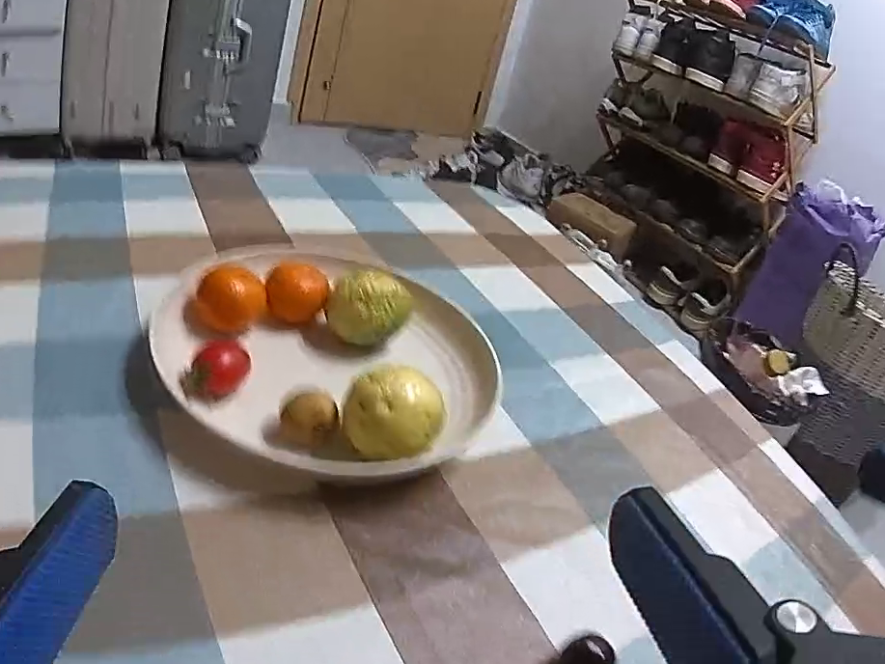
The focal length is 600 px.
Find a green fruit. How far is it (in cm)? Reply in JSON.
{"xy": [371, 307], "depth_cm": 39.8}
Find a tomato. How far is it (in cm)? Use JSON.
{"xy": [219, 368], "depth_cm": 33.8}
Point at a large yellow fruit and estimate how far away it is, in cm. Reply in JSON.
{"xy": [393, 411], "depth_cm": 30.6}
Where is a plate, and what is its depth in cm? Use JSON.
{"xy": [475, 368], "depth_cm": 40.7}
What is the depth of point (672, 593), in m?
0.084
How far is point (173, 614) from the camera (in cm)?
23.1
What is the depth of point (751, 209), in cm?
164.7
